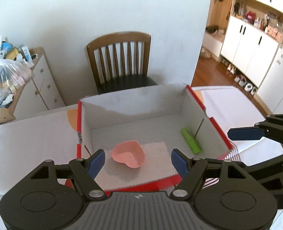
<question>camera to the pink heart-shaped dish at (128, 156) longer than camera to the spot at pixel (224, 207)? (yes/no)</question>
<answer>yes</answer>
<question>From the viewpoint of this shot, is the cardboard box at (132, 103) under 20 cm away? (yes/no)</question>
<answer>no</answer>
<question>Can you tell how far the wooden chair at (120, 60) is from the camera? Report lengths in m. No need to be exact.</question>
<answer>Its depth is about 1.02 m.</answer>
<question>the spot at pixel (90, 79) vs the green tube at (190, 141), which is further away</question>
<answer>The spot at pixel (90, 79) is more distant.</answer>
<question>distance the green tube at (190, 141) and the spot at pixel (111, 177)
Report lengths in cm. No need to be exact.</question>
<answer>Roughly 21 cm in a straight line.</answer>
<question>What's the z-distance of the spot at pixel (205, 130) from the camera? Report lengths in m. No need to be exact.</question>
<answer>It's about 0.31 m away.</answer>
